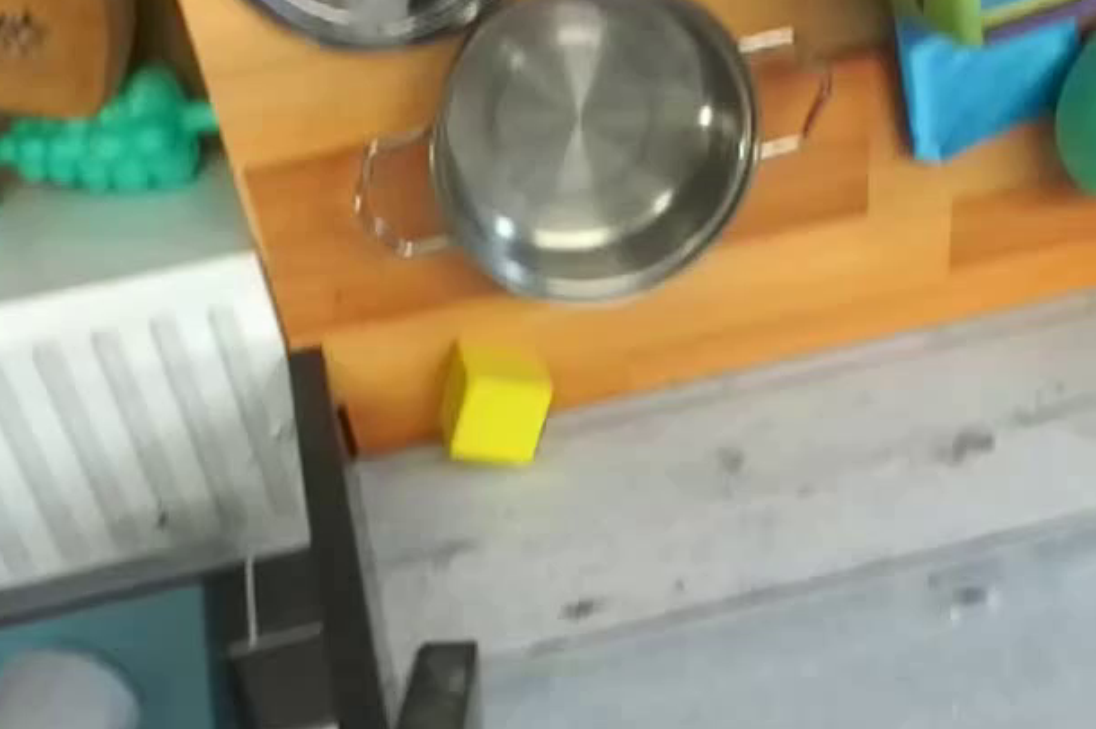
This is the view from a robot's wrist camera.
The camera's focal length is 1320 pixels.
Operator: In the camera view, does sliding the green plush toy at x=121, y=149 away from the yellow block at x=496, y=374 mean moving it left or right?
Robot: left
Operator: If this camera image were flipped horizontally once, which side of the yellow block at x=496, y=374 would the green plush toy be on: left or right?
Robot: right
